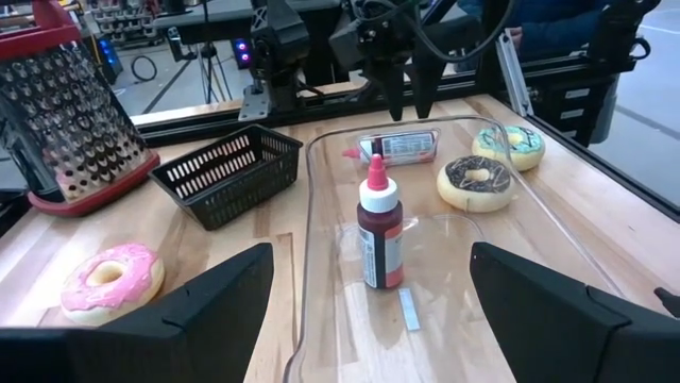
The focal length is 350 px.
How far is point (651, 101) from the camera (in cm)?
224.4
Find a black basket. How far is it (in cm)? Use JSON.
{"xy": [227, 187], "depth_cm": 36.7}
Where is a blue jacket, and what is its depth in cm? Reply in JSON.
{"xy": [558, 21], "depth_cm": 105.8}
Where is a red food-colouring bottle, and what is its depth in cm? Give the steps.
Position in the image: (378, 207)
Opposite edges: (358, 221), (402, 220)
Apparent size = √((402 − 358)² + (221 − 220)²) = 44 px
Physical size ≈ 3.2 cm
Depth = focal length × physical size / apparent size = 350 × 3.2 / 44 = 25.5 cm
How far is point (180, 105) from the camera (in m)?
3.135
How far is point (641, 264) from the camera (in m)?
0.287
